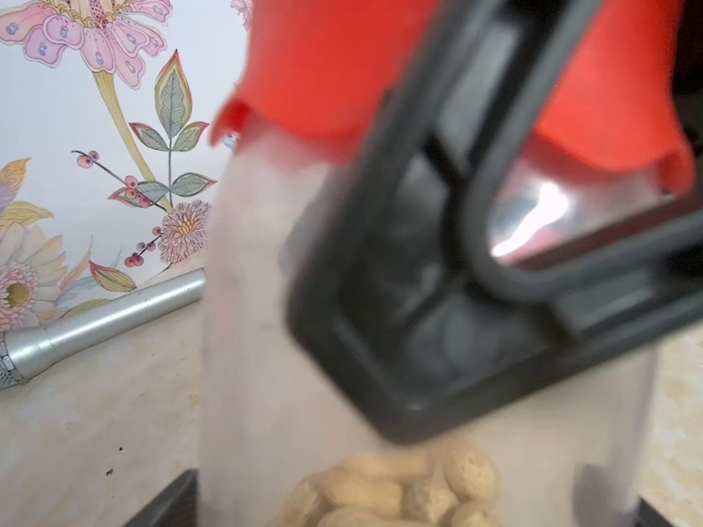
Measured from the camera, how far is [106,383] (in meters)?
0.411

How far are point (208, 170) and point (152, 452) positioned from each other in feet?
1.031

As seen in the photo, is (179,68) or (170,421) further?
(179,68)

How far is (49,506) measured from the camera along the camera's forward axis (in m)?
0.331

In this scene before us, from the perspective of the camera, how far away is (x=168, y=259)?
0.533m

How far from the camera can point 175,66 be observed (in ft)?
1.529

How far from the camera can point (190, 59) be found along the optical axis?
476 mm

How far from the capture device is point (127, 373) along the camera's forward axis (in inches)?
16.41

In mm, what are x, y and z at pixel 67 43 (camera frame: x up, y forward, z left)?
(184, 392, 250)

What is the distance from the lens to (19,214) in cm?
40.7

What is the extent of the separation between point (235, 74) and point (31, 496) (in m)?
0.442

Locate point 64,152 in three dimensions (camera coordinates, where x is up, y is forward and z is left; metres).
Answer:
(0.099, 0.416, 0.268)

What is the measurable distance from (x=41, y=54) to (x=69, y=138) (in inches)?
2.65

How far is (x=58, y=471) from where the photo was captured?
0.351 meters

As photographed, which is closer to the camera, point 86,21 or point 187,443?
point 187,443

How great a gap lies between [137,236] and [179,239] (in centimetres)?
5.0

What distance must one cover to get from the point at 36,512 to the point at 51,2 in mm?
386

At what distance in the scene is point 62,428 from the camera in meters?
0.380

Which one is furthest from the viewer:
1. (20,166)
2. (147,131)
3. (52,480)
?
(147,131)

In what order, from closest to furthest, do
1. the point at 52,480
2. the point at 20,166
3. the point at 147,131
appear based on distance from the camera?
the point at 52,480 < the point at 20,166 < the point at 147,131

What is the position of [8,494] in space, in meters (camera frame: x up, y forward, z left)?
(-0.166, 0.341, 0.260)

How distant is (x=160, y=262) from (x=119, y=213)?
0.248 feet
